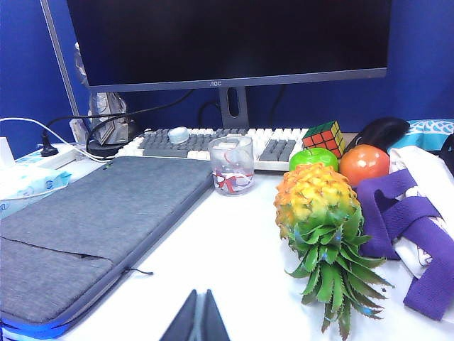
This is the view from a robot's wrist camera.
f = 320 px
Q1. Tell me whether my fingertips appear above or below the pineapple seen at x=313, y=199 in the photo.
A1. Below.

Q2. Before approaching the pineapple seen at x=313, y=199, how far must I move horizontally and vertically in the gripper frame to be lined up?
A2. 3.6 in right, 4.8 in down.

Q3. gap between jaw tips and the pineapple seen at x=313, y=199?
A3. 10.3 in.

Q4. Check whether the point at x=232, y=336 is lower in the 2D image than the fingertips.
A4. Yes.

